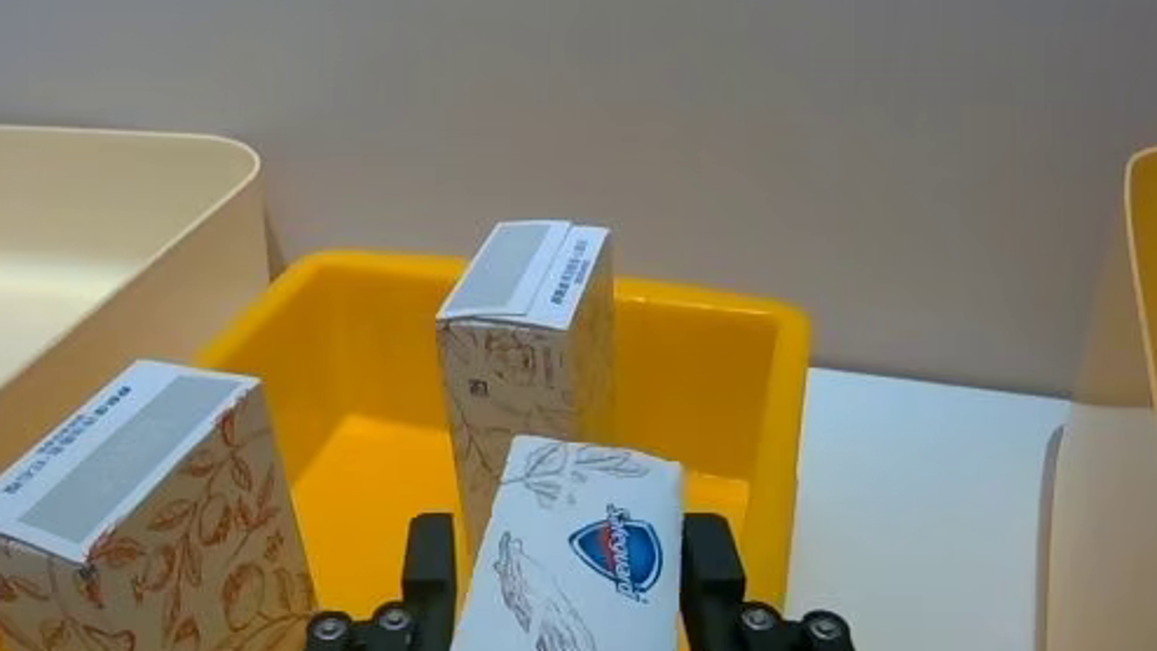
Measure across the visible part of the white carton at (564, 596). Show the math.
True size ≈ 3.4 cm
Edge pixels: (468, 594), (677, 600)
Size in pixels = √((677 - 468)² + (600 - 594)²) = 209 px
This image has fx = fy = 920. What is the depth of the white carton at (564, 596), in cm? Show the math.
Depth = focal length × true size / size in pixels = 920 × 3.4 / 209 = 15.0 cm
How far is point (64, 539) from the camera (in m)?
0.165
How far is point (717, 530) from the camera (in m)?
0.162
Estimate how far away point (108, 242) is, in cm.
46.0
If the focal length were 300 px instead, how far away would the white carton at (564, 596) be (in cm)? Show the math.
Depth = focal length × true size / size in pixels = 300 × 3.4 / 209 = 4.9 cm
